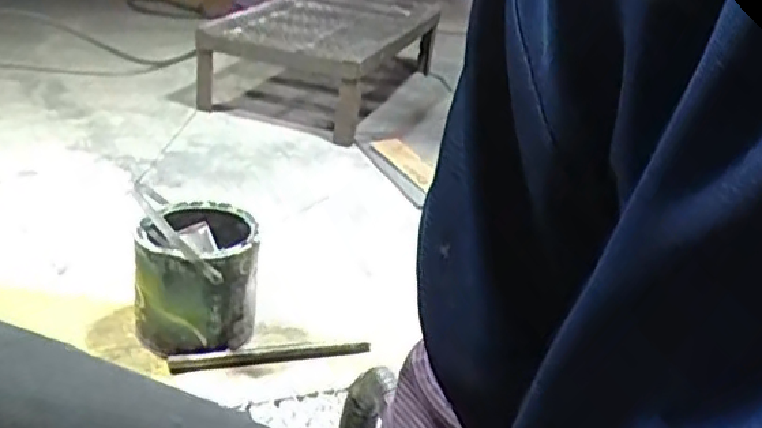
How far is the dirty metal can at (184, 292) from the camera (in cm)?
104.0
